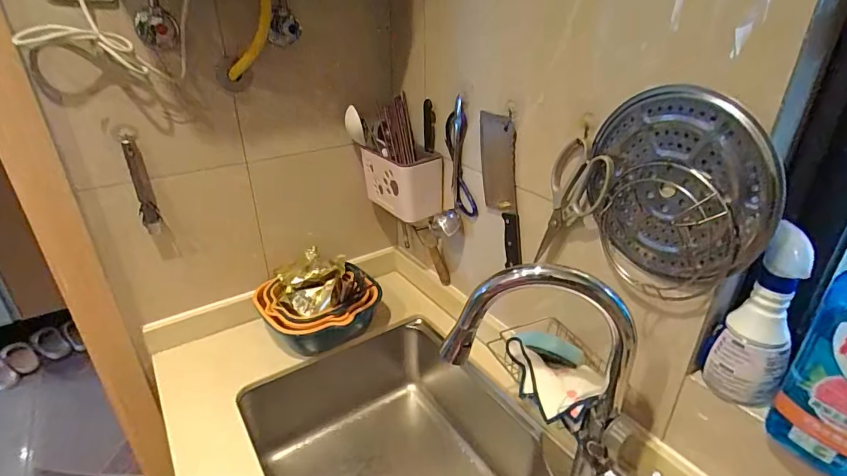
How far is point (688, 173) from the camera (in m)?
0.513
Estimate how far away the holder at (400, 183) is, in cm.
94.9
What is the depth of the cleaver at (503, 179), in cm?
78.5
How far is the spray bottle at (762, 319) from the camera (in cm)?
50.0
